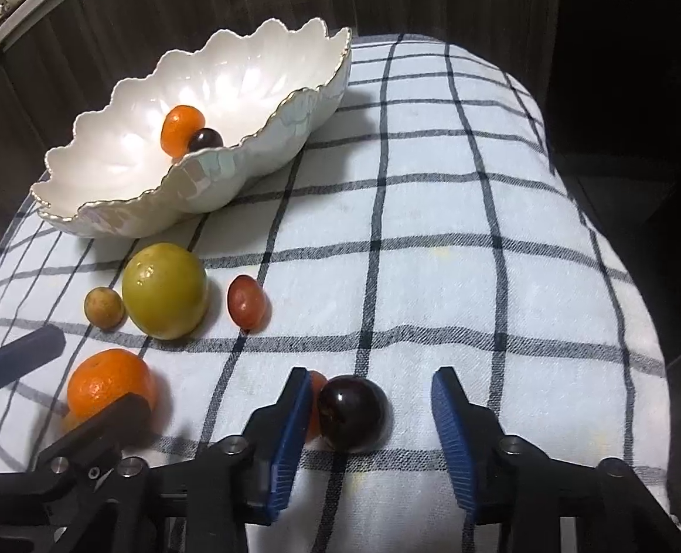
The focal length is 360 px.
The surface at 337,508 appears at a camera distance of 114 millimetres.
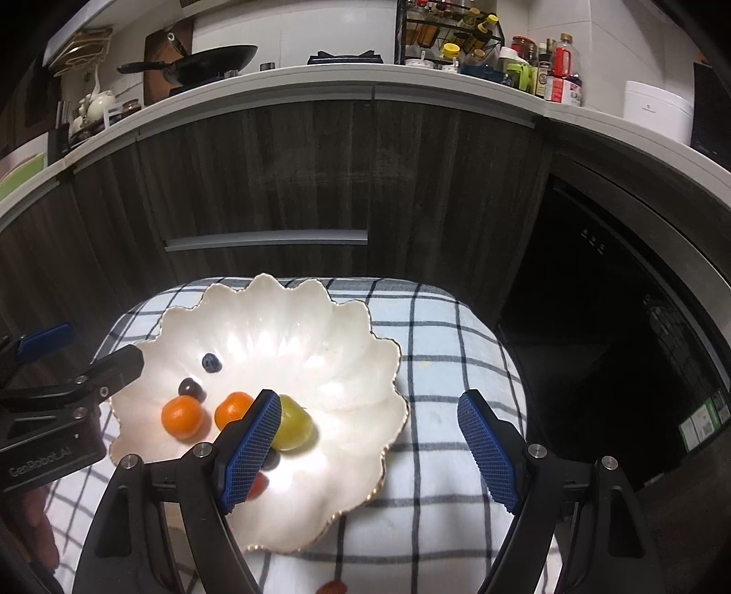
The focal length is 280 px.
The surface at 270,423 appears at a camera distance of 102 millimetres.
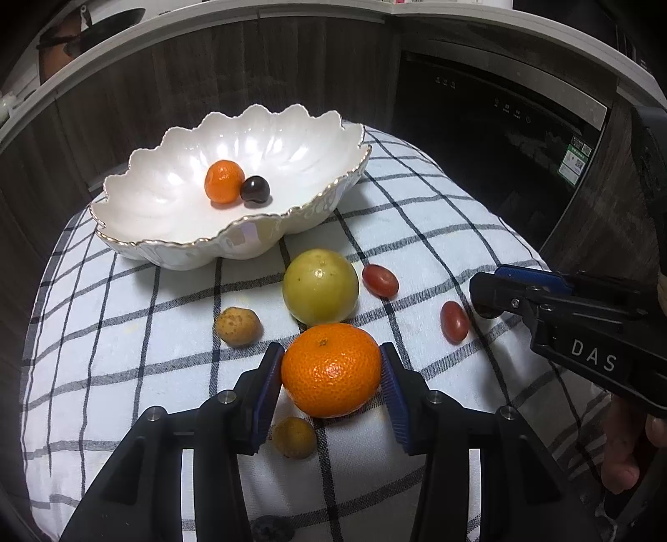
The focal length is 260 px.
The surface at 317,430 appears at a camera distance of 124 millimetres.
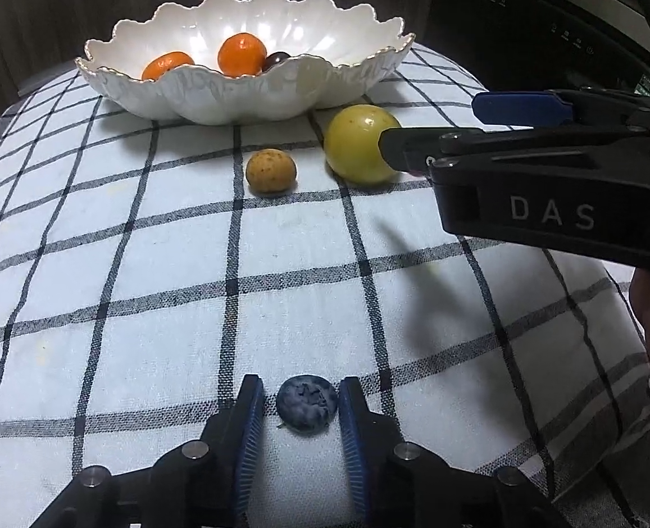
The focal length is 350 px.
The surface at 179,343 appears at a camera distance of 130 millimetres.
